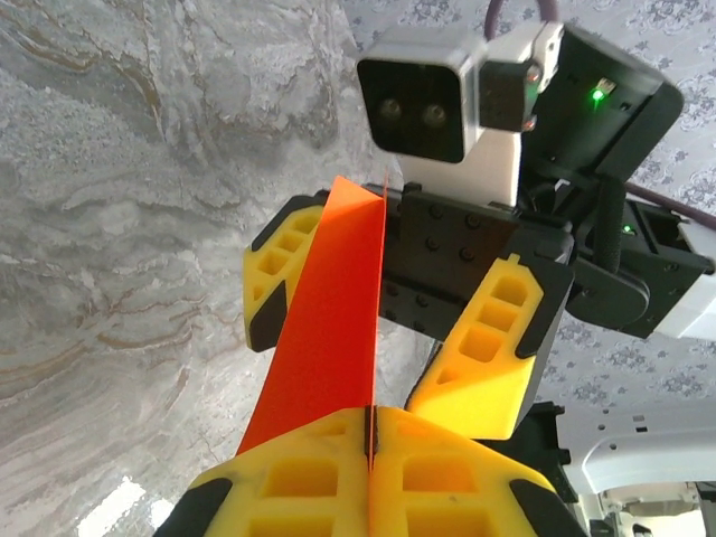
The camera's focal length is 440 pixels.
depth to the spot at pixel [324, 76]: 0.47 meters
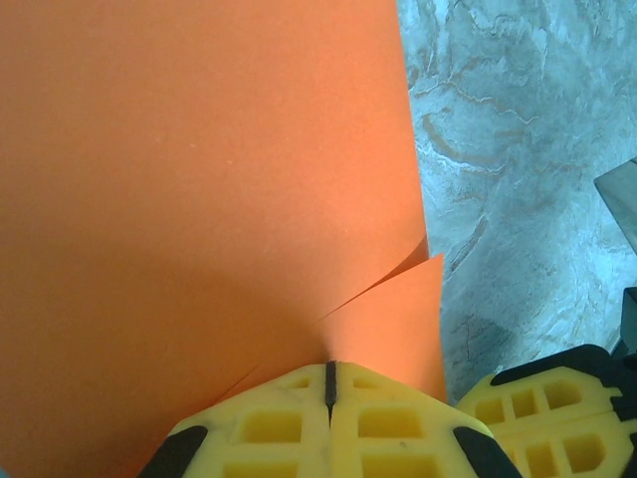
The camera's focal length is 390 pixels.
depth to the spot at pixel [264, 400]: 0.07 meters
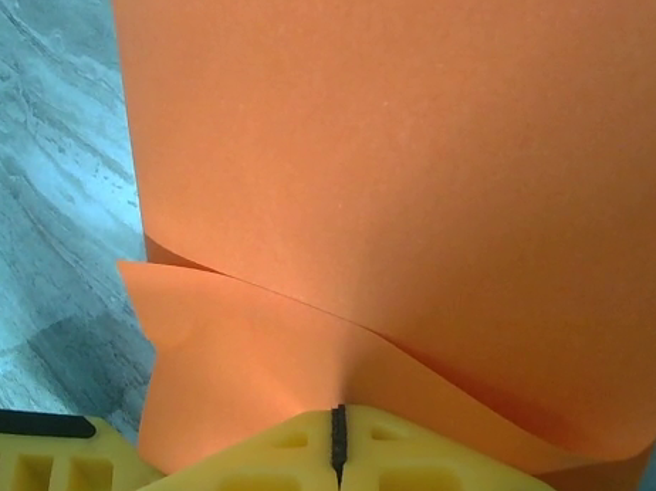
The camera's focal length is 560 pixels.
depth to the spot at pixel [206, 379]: 0.12 meters
